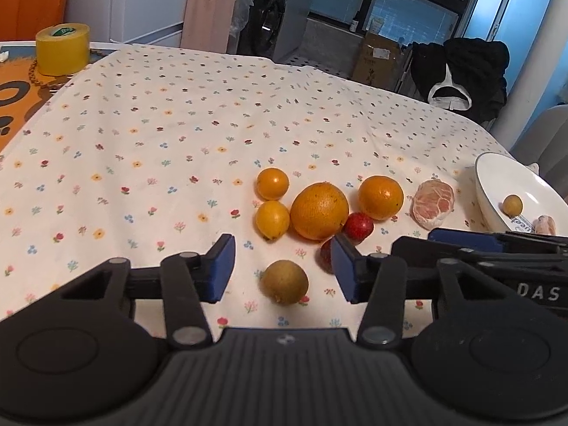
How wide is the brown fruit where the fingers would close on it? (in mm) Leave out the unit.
28

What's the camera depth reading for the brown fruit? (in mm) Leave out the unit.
180

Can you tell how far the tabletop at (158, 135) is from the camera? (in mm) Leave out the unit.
284

